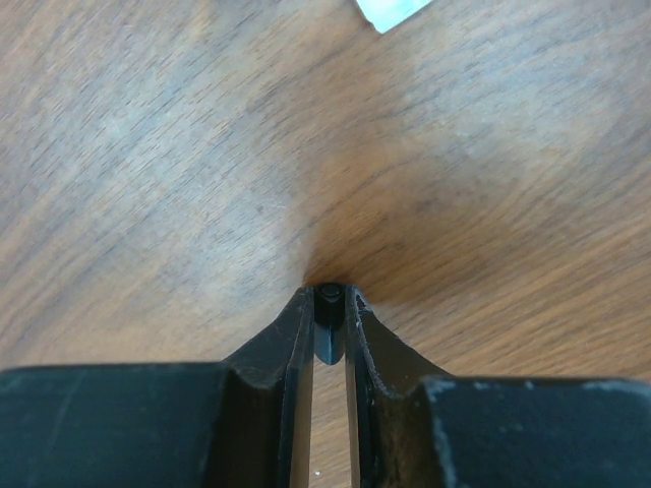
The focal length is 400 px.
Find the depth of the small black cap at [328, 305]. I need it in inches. Roughly 5.5in.
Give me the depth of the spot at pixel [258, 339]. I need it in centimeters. About 9.6cm.
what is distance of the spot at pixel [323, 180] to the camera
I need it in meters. 0.130m or so.
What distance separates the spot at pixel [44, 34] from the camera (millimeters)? 114mm, roughly.
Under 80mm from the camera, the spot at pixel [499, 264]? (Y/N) N
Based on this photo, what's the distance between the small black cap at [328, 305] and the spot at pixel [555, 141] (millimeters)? About 89mm.
